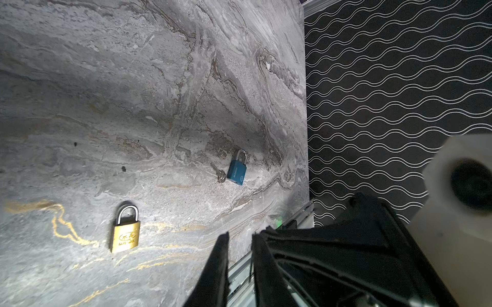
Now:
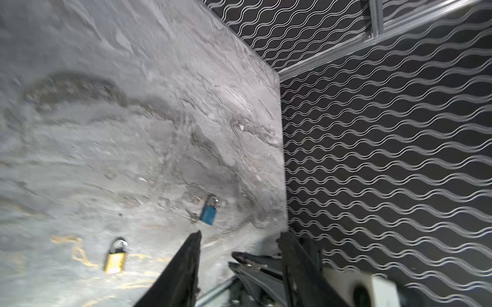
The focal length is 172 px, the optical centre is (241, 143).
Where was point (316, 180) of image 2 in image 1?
[344, 136]
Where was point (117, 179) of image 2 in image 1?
[111, 115]
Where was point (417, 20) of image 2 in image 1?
out of view
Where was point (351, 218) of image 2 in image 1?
[386, 175]
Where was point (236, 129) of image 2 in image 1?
[262, 67]
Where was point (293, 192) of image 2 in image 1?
[314, 151]
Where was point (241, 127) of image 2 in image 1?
[267, 65]
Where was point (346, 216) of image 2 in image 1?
[379, 173]
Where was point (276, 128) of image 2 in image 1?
[301, 74]
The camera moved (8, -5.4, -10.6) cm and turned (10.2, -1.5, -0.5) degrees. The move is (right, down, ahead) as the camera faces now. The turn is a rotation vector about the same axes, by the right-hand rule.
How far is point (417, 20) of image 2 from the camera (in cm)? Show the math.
Same point in image 1: out of view, so can't triangulate
Depth by eye ~ 56.4 cm
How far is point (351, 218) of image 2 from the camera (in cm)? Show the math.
Same point in image 1: (386, 175)
Lens distortion: small, but non-square pixels can throw off triangulation
Depth by eye ~ 61.0 cm
